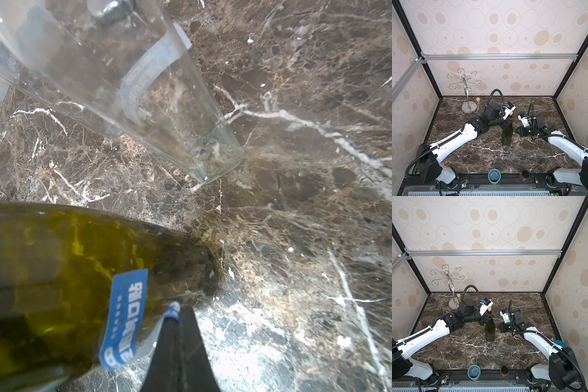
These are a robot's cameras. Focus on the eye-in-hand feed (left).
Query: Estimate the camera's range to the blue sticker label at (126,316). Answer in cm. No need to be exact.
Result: 10 cm
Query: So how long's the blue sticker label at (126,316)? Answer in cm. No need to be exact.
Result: 4 cm
